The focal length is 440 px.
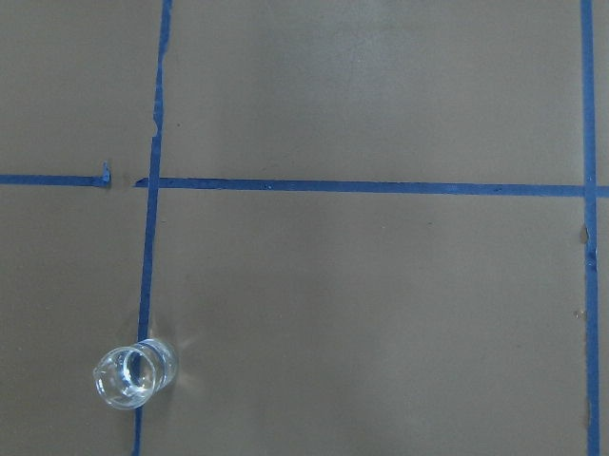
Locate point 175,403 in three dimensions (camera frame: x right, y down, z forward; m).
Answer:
(-0.120, 0.164, 0.407)

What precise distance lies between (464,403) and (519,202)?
18.6 centimetres

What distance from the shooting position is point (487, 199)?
40.0cm

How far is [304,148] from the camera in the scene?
16.44 inches

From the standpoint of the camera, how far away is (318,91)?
42.1cm

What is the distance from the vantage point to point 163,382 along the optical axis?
39.0 centimetres

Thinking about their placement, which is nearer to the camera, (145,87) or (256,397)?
(256,397)

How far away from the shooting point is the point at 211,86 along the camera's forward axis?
1.410 ft

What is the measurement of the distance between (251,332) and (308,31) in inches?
11.55

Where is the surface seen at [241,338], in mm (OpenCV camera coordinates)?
(-60, 104, 407)

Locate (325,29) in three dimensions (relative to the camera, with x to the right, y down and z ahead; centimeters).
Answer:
(2.0, -19.1, 42.6)

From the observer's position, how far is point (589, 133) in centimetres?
39.8

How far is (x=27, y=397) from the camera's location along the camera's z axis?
0.418m

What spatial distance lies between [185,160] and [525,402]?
0.381 metres

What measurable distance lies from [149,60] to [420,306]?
1.159 ft

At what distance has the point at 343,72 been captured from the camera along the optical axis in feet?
1.380

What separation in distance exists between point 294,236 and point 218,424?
186 millimetres

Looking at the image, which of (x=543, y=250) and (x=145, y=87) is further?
(x=145, y=87)

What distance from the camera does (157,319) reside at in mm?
415

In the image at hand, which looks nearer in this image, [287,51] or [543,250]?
[543,250]

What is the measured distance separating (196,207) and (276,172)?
8.4 centimetres
